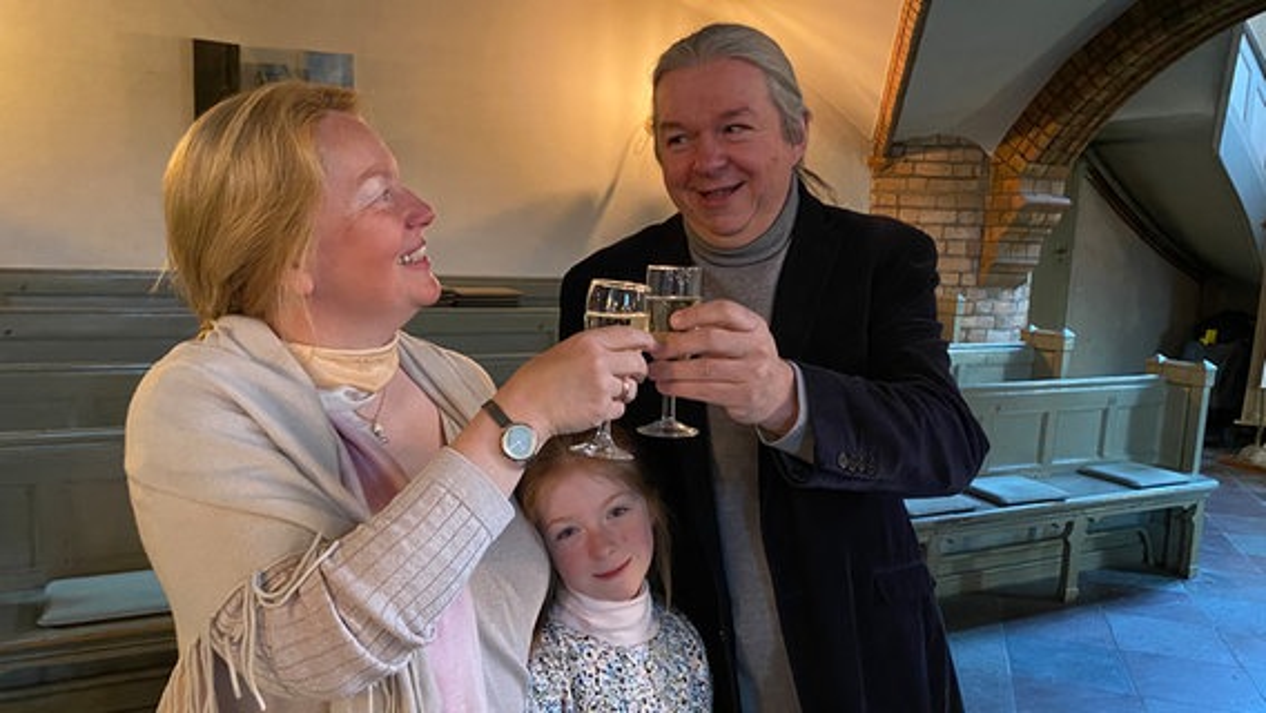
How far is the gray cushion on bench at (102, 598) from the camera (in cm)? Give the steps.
Opposite edges: (37, 618), (168, 603)
Real size ≈ 36.2 cm
Apparent size = √((168 − 37)² + (618 − 603)²) = 132 px
Focal length ≈ 940 px
Depth = focal length × real size ÷ apparent size = 940 × 36.2 ÷ 132 = 257.8 cm
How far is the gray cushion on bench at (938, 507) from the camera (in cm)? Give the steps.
Opposite edges: (906, 509), (979, 502)
Real size ≈ 32.8 cm
Apparent size = √((979 − 906)² + (509 − 502)²) = 73 px
Depth = focal length × real size ÷ apparent size = 940 × 32.8 ÷ 73 = 422.4 cm
